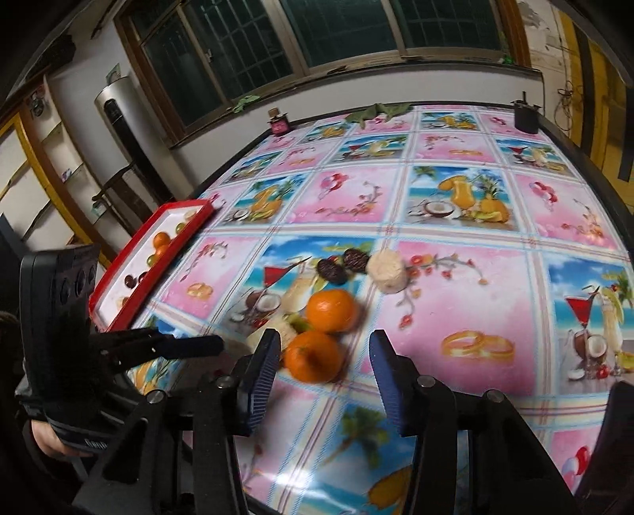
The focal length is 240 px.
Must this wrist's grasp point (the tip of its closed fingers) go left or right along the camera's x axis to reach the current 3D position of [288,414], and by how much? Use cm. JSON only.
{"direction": "left", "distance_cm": 2.5}

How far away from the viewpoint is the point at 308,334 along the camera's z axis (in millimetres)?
155

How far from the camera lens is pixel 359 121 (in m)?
0.507

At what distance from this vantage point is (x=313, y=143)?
49.6cm

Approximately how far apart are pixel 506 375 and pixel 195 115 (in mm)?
2359

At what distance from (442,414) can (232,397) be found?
6.6 centimetres

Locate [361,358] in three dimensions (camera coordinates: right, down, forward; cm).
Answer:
(2.7, 6.0, 16.1)

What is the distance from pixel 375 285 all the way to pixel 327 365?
0.084 m

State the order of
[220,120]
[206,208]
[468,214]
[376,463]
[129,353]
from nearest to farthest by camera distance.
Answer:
[376,463] < [129,353] < [468,214] < [206,208] < [220,120]

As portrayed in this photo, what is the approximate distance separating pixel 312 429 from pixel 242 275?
0.182 meters

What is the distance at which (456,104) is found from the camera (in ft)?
1.544

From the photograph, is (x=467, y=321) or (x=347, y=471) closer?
(x=347, y=471)

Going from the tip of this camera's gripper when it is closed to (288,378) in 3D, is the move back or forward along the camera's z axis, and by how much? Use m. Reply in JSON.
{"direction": "forward", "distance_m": 0.038}

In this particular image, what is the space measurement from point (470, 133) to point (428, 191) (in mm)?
236

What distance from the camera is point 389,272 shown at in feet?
0.586

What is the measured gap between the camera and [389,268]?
0.181 meters

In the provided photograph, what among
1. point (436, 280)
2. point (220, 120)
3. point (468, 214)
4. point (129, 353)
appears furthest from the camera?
point (220, 120)

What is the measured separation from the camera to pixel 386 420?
0.128 m

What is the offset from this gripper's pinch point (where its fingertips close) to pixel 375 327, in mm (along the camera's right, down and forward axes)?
(37, 4, 45)

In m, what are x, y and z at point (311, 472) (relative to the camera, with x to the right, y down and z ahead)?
(-0.007, 0.125, 0.115)

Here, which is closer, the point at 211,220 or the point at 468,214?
the point at 468,214

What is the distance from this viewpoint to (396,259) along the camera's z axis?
183 mm

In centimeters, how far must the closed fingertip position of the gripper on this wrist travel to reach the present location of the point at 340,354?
2.9

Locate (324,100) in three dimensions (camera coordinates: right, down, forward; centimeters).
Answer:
(0.8, -100.6, 117.2)

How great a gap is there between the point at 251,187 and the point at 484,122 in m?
0.513

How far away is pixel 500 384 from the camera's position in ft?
0.371

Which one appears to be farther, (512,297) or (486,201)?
(486,201)
